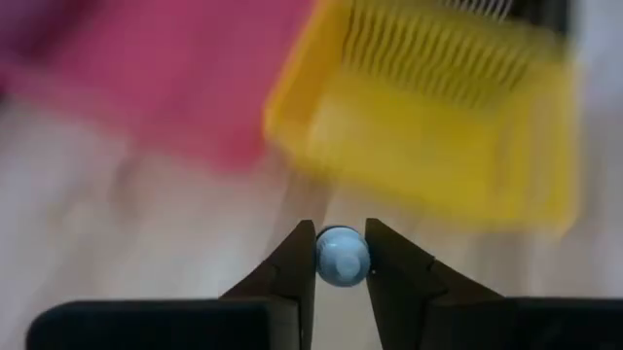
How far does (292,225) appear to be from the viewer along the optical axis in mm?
197

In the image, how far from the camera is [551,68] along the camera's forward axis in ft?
0.606

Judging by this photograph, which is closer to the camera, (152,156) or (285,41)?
(152,156)

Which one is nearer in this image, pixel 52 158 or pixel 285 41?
pixel 52 158

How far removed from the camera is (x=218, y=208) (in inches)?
7.75

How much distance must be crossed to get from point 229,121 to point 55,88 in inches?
4.93

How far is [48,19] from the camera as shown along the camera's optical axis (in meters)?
0.220

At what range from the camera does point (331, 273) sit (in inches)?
3.37

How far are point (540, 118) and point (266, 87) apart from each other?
18.1cm

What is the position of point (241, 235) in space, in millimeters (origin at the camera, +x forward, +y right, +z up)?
(191, -44, -35)

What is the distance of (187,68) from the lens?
0.780 ft

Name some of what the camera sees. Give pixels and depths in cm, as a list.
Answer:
- small blue ball (342, 242): 8.8 cm

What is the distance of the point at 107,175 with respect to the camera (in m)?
0.199

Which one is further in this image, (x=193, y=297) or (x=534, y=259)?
(x=534, y=259)

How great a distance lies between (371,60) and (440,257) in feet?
0.456

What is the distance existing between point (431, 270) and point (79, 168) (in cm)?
22.0

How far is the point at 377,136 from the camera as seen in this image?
22.2cm

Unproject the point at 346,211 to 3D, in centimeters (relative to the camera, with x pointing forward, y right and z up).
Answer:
(20.3, 2.1, -2.1)
